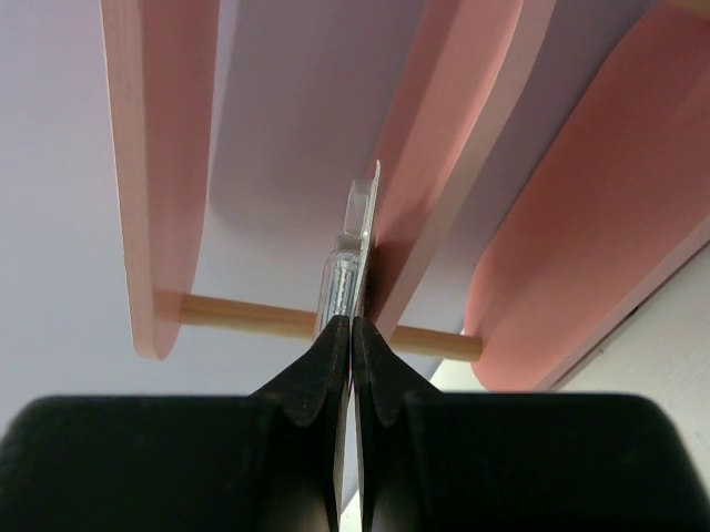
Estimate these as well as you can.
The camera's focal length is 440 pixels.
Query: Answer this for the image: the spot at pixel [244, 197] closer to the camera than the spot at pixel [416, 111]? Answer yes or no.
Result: No.
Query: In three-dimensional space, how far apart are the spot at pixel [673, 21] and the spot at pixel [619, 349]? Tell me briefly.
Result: Approximately 24.2 centimetres.
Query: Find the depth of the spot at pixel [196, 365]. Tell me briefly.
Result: Roughly 62.8 centimetres.
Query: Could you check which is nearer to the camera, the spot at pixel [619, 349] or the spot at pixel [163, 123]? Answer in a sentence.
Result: The spot at pixel [163, 123] is in front.
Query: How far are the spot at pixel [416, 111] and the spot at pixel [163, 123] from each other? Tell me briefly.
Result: Straight line: 16.9 centimetres.
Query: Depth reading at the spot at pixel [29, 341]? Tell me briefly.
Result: Close to 57.0 centimetres.
